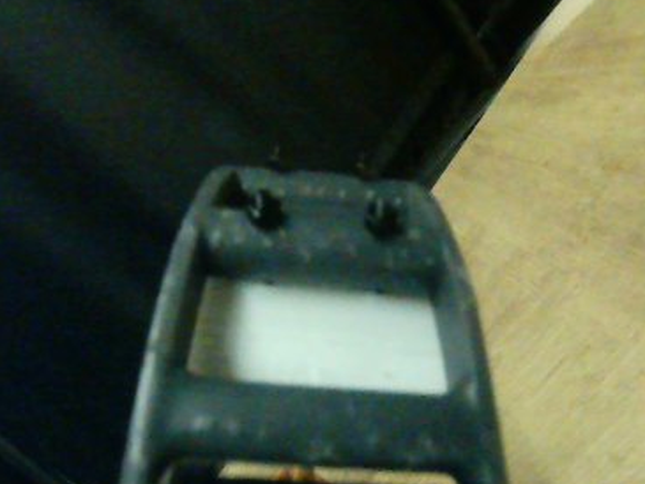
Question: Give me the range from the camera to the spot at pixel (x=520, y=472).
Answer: 279 mm.

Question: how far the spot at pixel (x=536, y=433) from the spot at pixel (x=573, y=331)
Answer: 62 mm.

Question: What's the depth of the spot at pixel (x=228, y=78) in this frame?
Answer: 688 mm.

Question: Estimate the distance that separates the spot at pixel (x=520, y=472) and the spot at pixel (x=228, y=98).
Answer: 564 mm.

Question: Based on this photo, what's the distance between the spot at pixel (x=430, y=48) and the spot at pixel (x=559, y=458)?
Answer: 601 mm.

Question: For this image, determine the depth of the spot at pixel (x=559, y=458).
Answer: 262 mm.

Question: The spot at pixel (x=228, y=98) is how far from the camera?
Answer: 693 mm.

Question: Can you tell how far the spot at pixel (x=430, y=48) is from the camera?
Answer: 740 mm.

